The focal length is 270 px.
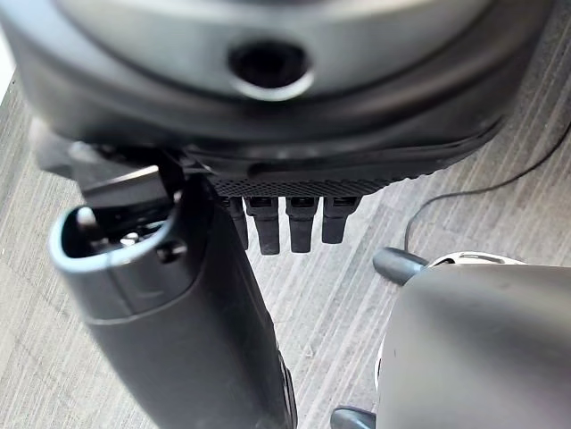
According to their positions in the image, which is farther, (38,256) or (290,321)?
(38,256)

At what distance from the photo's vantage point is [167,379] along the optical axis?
62 mm

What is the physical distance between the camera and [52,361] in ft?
2.915

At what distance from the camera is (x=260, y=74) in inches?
1.83

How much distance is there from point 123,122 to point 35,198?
4.050 feet

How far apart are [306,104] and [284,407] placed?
93 mm

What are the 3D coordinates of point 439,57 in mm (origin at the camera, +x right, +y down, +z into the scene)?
(25, -27, 44)

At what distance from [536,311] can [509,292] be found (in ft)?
0.088

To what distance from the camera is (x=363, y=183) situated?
8.3cm

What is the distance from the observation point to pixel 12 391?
94.2cm

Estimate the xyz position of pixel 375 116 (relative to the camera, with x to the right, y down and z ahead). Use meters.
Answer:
(0.017, -0.020, 0.050)

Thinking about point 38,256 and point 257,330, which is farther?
point 38,256

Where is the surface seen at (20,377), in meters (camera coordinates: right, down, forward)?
(-0.940, 0.544, 0.933)

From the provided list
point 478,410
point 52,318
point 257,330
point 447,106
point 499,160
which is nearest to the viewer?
point 447,106

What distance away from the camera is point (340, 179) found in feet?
0.244

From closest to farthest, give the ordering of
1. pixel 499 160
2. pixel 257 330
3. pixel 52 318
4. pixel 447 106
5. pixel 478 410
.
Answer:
1. pixel 447 106
2. pixel 257 330
3. pixel 478 410
4. pixel 499 160
5. pixel 52 318

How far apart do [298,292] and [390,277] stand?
210 mm

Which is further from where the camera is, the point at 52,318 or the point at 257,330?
the point at 52,318

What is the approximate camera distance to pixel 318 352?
61.8 cm

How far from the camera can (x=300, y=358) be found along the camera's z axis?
0.630 m

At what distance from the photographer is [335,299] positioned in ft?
2.012

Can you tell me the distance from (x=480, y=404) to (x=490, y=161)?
55.6 centimetres

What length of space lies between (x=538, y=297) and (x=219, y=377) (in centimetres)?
20.1
